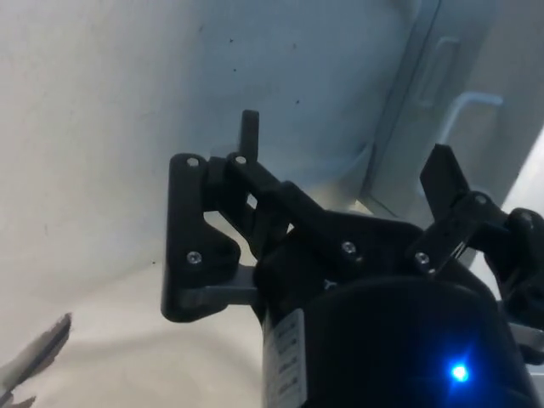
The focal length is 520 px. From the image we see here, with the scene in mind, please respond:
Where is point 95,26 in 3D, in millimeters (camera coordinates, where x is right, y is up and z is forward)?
(-126, 132, 370)

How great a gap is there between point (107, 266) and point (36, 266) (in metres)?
0.061

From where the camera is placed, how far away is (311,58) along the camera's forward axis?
0.479 m

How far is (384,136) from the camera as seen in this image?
0.578m

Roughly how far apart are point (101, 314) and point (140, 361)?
0.097 meters

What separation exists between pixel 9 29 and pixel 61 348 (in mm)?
302

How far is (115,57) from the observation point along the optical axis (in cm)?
38.8

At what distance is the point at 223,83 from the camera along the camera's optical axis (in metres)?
0.446

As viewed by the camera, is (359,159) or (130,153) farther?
(359,159)

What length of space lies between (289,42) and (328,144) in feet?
0.418

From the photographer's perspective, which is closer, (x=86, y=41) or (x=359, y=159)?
(x=86, y=41)

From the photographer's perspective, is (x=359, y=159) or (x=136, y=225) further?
(x=359, y=159)

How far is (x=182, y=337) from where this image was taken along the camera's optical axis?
0.596 metres

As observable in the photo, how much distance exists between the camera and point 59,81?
0.377m

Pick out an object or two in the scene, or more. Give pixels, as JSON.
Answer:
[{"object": "handle", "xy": [478, 97]}]

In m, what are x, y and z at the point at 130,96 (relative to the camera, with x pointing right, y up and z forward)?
(-0.113, 0.092, 0.410)

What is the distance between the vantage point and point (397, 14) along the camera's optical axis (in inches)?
19.84

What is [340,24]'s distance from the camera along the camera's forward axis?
0.476m
